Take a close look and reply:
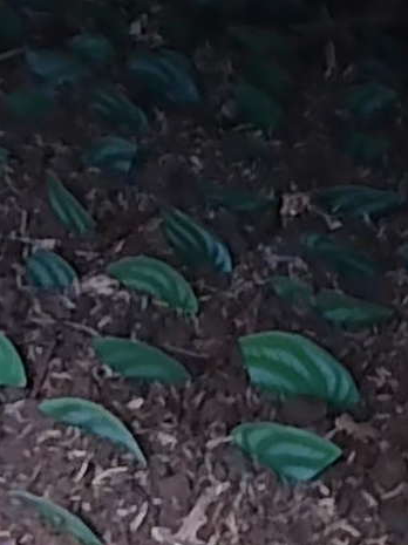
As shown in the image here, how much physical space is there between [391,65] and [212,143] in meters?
0.140

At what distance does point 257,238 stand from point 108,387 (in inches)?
4.64

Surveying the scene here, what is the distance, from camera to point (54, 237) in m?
0.457

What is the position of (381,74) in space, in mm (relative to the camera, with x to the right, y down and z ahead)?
(118, -132, 535)

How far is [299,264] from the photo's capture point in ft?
1.444

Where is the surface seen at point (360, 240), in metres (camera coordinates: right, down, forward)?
(0.084, -0.017, 0.442)

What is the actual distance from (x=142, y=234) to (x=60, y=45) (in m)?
0.215

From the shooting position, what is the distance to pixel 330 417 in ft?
1.198

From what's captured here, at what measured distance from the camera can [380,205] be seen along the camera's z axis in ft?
1.494

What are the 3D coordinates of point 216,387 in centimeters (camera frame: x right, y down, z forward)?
(0.6, 5.2, 39.0)

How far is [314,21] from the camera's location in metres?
0.578

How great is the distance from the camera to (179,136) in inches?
20.06

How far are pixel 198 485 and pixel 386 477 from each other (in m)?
0.076

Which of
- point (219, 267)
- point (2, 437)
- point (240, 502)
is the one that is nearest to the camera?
point (240, 502)

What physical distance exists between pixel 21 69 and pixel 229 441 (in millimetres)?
325

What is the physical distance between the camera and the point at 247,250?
44.2 cm

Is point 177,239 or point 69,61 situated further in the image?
point 69,61

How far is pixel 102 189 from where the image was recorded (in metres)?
0.472

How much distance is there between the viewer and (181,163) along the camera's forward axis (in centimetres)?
49.1

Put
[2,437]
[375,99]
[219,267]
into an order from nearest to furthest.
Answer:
[2,437] → [219,267] → [375,99]

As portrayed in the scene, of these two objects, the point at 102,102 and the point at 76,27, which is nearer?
the point at 102,102

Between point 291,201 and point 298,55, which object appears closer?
point 291,201

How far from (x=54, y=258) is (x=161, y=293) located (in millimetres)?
62
